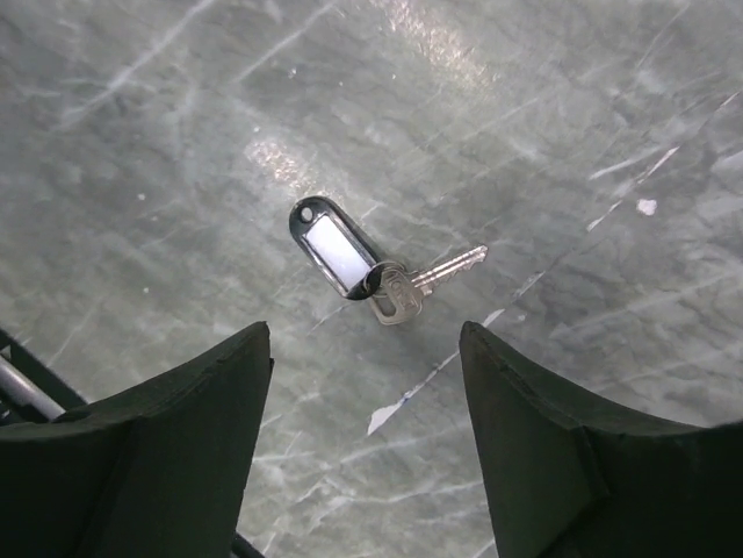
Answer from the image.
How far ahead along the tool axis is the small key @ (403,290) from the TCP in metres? 0.037 metres
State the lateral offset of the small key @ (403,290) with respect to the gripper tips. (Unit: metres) 0.015 metres right
